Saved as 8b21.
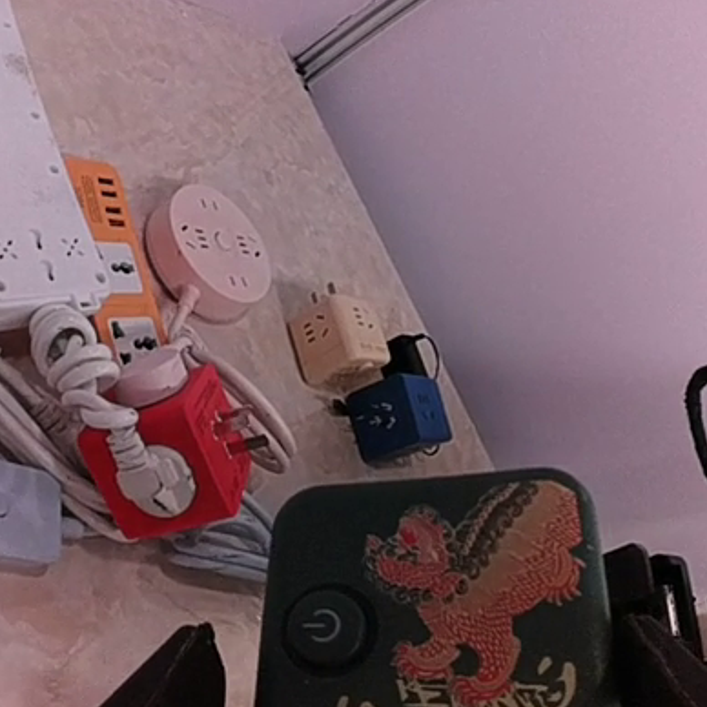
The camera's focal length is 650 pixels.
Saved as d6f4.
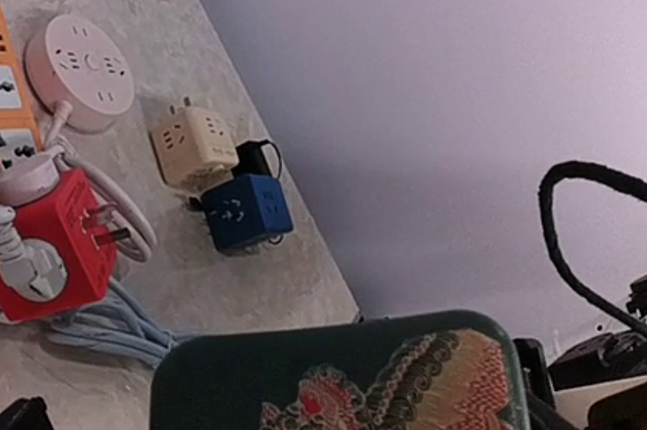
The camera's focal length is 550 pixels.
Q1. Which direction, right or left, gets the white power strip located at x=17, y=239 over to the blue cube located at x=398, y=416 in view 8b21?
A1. Right

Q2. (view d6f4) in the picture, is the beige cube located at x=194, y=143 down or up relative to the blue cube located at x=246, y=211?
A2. Up

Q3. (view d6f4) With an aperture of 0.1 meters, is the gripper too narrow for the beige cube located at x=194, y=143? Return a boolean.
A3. False

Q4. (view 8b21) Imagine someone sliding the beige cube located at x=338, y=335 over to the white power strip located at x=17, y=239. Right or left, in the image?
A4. Left

